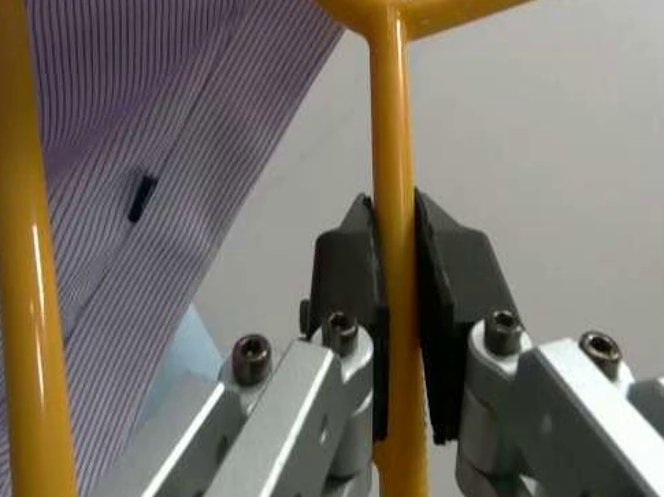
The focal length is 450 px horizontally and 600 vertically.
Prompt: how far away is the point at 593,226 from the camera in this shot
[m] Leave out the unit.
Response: 0.625

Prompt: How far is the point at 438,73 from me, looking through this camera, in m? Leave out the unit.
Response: 0.646

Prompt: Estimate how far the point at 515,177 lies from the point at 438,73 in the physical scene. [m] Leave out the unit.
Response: 0.159

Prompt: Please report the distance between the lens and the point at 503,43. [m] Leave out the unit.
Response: 0.669

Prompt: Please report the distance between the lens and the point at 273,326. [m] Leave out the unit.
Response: 0.584

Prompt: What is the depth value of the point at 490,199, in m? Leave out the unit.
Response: 0.615

